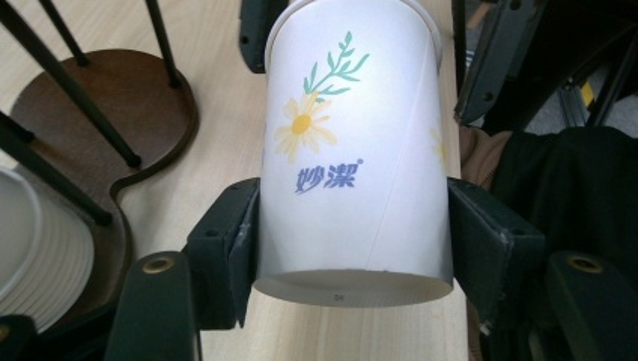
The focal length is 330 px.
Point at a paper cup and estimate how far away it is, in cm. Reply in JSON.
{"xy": [355, 251], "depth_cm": 6.7}
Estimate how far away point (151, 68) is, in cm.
22.9
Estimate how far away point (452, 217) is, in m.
0.088
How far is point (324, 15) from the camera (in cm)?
8.2
